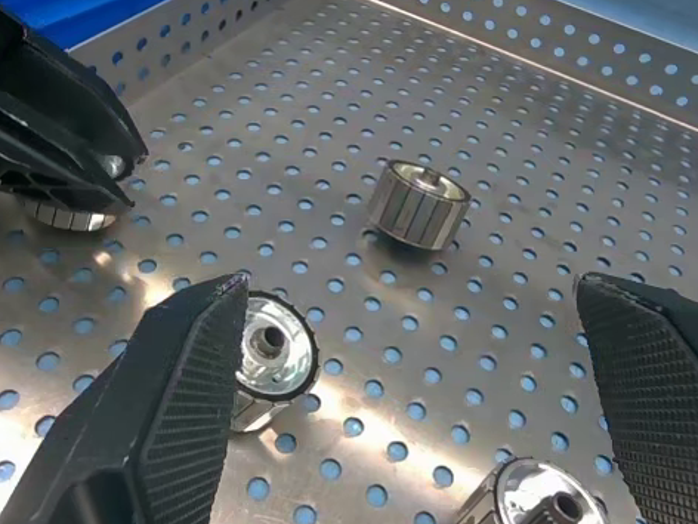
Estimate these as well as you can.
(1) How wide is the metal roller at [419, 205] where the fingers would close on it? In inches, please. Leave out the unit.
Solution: 1.4
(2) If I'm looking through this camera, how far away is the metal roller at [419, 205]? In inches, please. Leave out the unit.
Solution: 8.8
